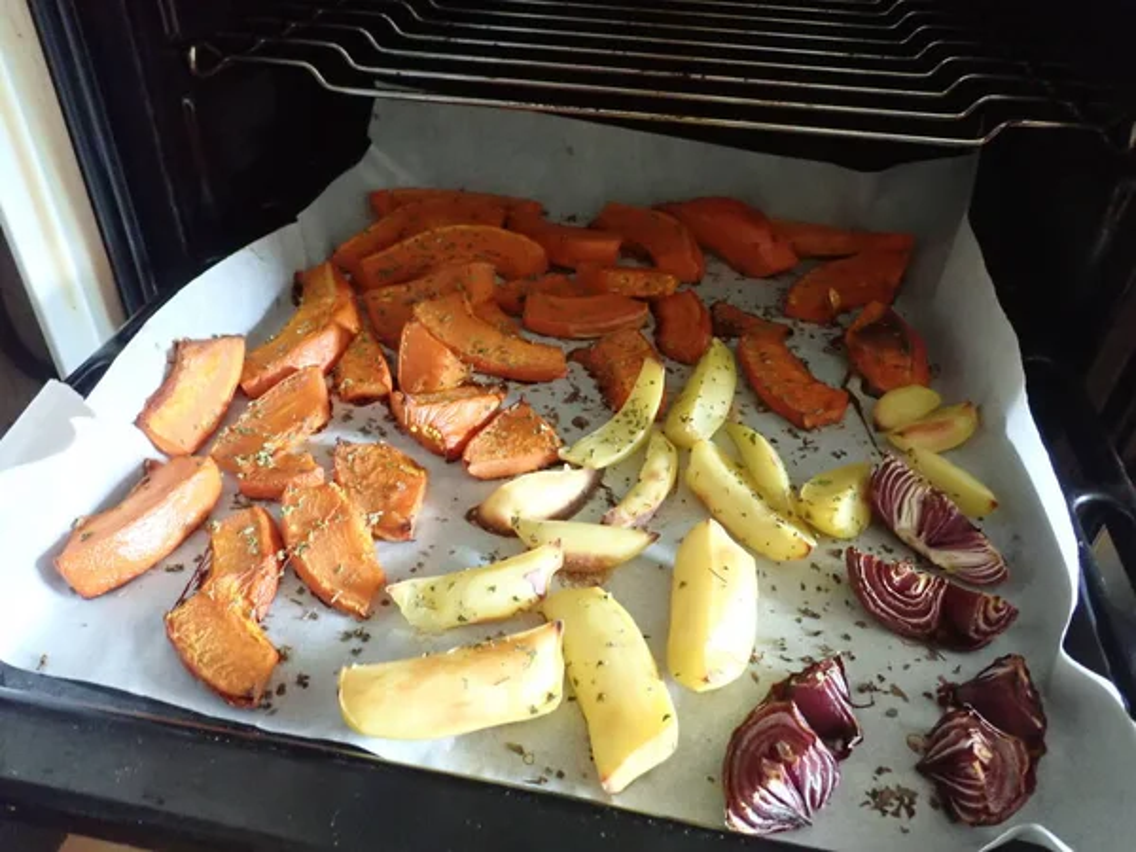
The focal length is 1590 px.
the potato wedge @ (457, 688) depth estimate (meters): 0.579
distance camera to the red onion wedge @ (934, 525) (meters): 0.664
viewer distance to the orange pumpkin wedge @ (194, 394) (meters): 0.705
